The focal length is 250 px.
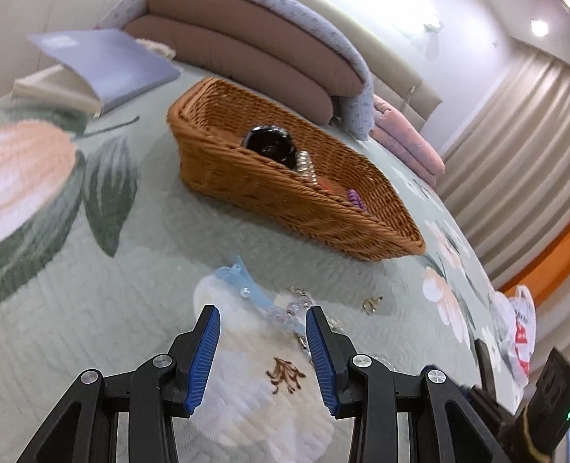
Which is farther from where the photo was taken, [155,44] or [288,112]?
[155,44]

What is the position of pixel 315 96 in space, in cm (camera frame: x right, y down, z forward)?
(8.9, -36.6, 62.1)

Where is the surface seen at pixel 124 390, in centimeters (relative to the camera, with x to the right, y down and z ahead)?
(-5.0, 5.0, 5.7)

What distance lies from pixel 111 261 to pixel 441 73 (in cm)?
247.1

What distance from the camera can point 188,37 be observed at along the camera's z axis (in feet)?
1.45

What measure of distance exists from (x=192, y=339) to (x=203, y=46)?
0.63 meters

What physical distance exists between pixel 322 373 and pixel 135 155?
0.22 metres

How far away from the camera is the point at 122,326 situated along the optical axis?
0.11 metres

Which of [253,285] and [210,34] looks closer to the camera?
[253,285]

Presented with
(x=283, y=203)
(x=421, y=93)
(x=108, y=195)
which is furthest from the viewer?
(x=421, y=93)

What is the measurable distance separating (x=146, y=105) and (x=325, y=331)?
0.33m

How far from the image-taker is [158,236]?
0.518ft

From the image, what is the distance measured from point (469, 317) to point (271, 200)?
0.50m

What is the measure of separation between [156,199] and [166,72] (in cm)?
31.7

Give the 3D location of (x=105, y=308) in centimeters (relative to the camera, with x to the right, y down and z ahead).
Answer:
(-9.6, 4.0, 10.8)

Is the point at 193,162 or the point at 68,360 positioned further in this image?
the point at 193,162

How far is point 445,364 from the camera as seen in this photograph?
253mm

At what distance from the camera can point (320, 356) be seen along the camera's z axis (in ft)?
0.28

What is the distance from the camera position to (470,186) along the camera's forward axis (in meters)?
1.67

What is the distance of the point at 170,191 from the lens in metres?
0.19

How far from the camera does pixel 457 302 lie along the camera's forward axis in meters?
0.42

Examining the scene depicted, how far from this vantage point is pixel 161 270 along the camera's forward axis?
0.14 m

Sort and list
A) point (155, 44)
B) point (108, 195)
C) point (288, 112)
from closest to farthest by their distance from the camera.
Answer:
1. point (108, 195)
2. point (288, 112)
3. point (155, 44)
